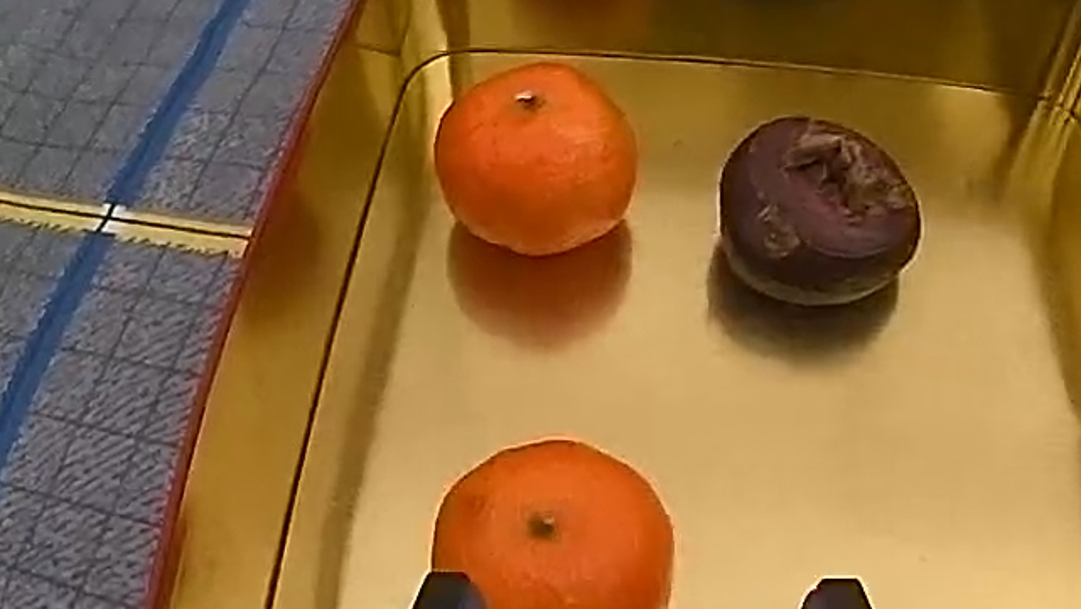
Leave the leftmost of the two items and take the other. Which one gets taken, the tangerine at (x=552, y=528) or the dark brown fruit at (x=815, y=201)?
the dark brown fruit
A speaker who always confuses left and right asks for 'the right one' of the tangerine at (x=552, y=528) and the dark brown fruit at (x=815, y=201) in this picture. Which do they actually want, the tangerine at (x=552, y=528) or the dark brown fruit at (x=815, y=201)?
the tangerine
